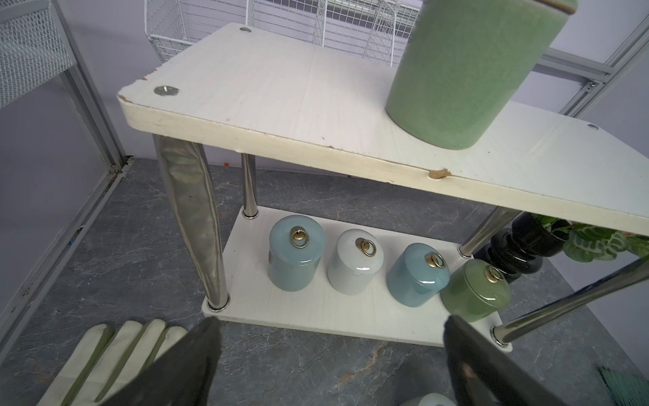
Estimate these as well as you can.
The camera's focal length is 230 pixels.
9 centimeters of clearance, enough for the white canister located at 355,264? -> Yep
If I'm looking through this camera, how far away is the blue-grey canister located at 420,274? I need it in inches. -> 13.4 inches
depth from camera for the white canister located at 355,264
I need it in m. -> 0.326 meters
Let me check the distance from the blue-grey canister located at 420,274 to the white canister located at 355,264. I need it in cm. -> 10.2 centimeters
